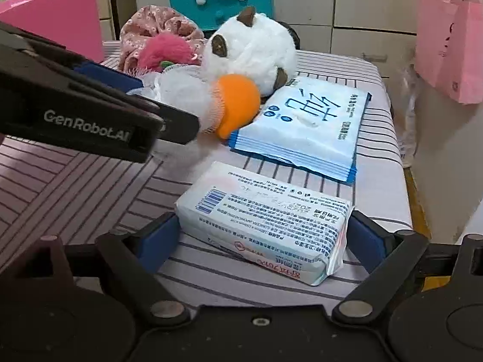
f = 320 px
<question>Going by the picture alone, is the orange egg-shaped sponge up or down from the white tissue pack at x=286, y=228? One word.</question>
<answer>up</answer>
<question>Is the white tissue pack at x=286, y=228 less than 70 millimeters in width? True or false?</question>
<answer>True.</answer>
<question>To reach the white tissue pack at x=286, y=228, which vertical direction in the picture must the blue tissue pack at x=307, y=125 travel?</question>
<answer>down</answer>
<question>Which way, closer to the camera or farther from it, must the white tissue pack at x=286, y=228 be carried to arrive at the blue tissue pack at x=307, y=125?</question>
<answer>farther</answer>
<question>depth relative to the camera, the white tissue pack at x=286, y=228 vs the orange egg-shaped sponge: farther or closer?</question>
<answer>closer</answer>
